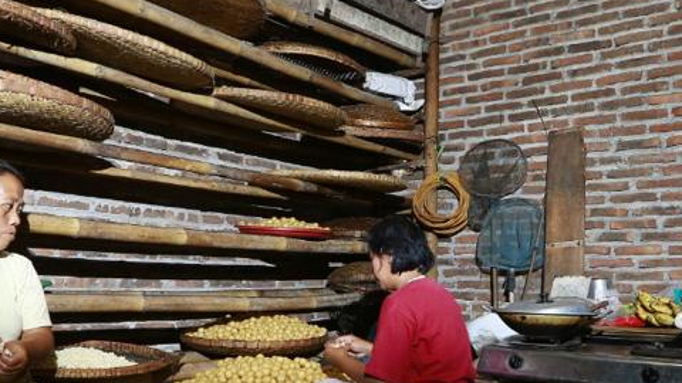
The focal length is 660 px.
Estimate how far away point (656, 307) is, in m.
4.029
